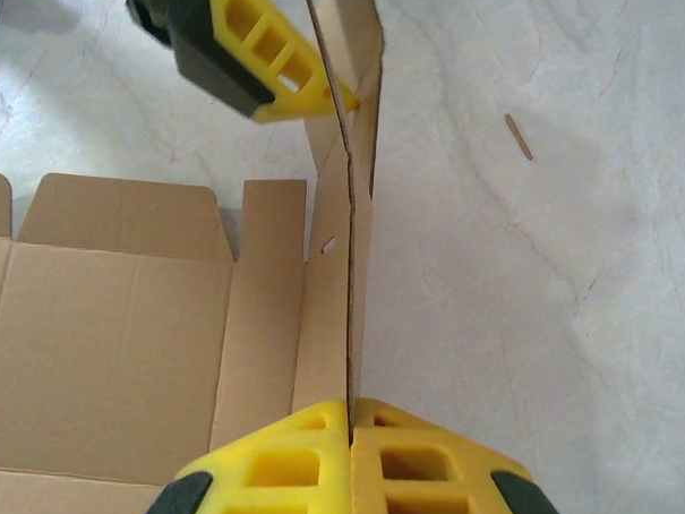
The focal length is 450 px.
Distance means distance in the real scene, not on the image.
Let me check the distance from the spot at pixel [220, 165] to the spot at pixel [530, 168]. -> 0.226m.
Guess how far the spot at pixel [530, 168] is from the lens. -> 0.324m.
How far is the spot at pixel [32, 15] from where the picture was taken? -> 0.352m.
I'd like the distance from the camera to the spot at pixel [37, 19]. -> 0.351m.
What's the depth of the spot at pixel [561, 37] in this frame? -> 0.352m.
